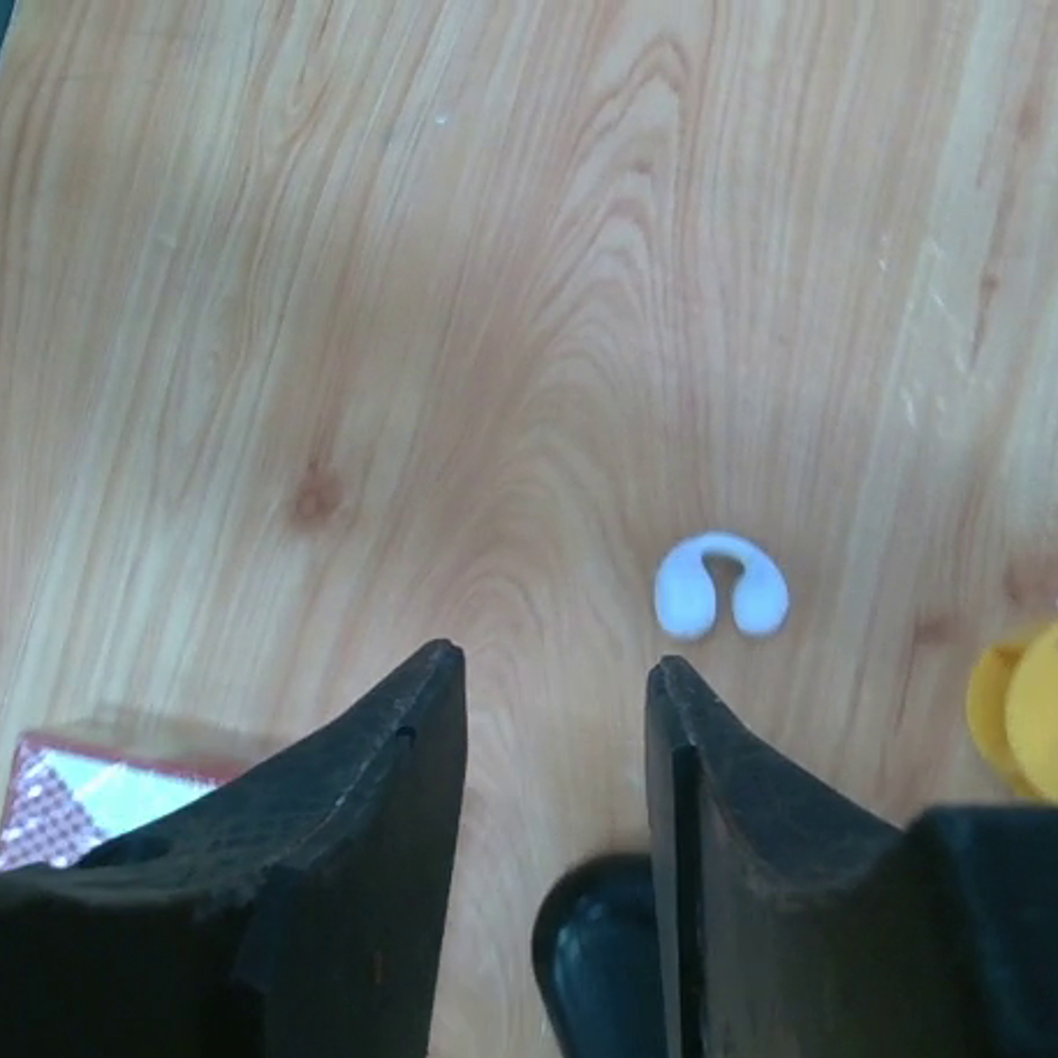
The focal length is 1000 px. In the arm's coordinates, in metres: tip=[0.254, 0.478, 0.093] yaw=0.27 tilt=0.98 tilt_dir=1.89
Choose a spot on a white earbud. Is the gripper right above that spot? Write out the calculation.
White earbud: at (686, 591)
Spot straight below the gripper: (593, 664)
Offset right in the image ≈ 0.021 m
Offset up in the image ≈ 0.016 m
Image right, in the arm's axes = (cos(yaw), sin(yaw)) = (cos(0.27), sin(0.27)) = (0.964, 0.267)
Image up, in the arm's axes = (-sin(yaw), cos(yaw)) = (-0.267, 0.964)
Move = offset right × image right + offset up × image up = 0.021 × (0.964, 0.267) + 0.016 × (-0.267, 0.964) = (0.016, 0.021) m
New position = tip + move = (0.254, 0.478) + (0.016, 0.021) = (0.270, 0.499) m
Length of the move = √(0.016² + 0.021²) = 0.026 m
Lined up (within 0.02 m)? 0.026 ≥ 0.02, so no
